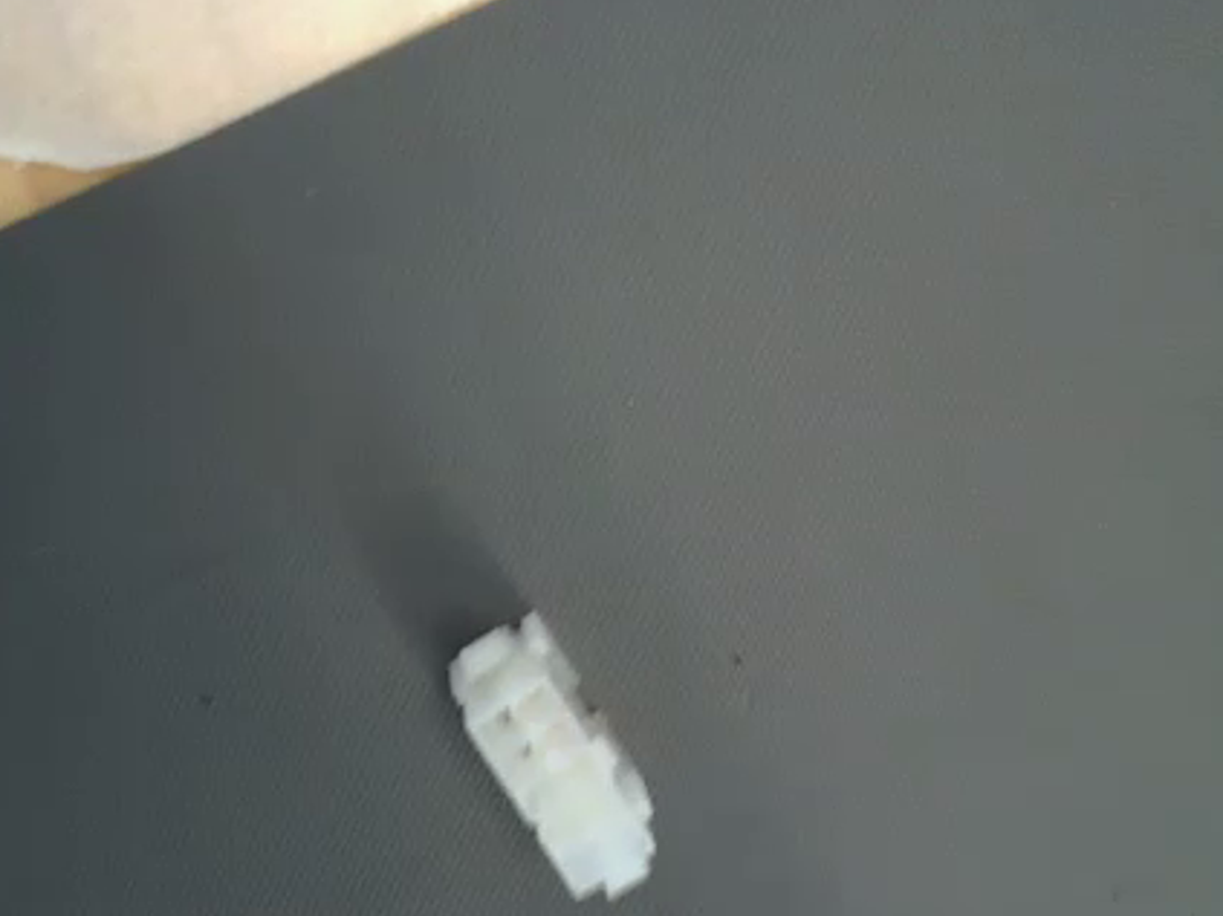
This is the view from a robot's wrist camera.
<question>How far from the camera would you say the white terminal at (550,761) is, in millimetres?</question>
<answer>191 mm</answer>
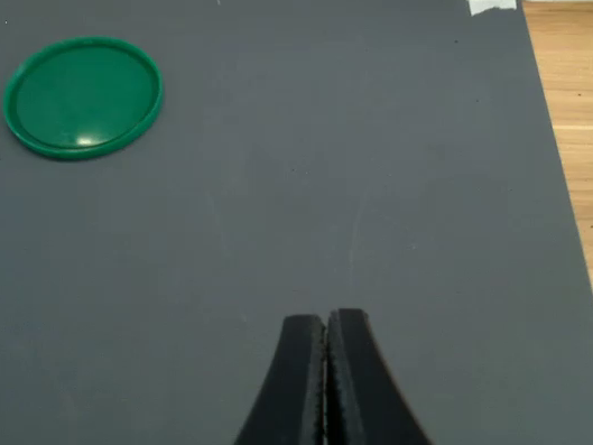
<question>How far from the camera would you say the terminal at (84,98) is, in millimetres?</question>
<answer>390 mm</answer>
